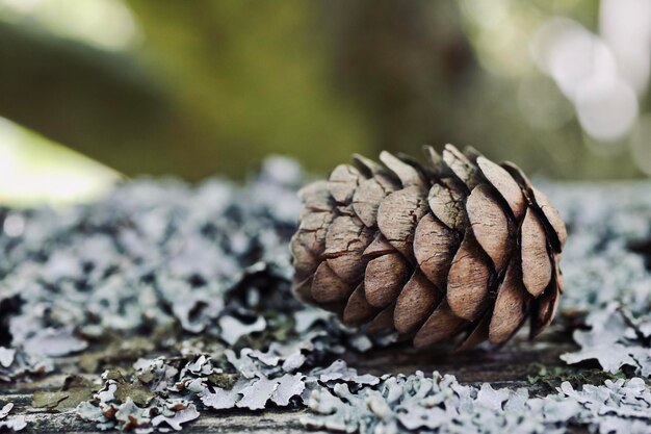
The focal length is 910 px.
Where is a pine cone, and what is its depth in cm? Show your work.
Position in the image: (431, 249)
Edge pixels: (293, 236), (557, 259)
Span in the image = √((557 - 293)² + (259 - 236)²) = 265 px
Actual span ≈ 2.8 cm
Distance = focal length × actual span / span in the image = 910 × 2.8 / 265 = 9.6 cm
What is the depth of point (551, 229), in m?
0.095
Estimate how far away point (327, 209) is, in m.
0.101
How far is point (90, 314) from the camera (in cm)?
11.1
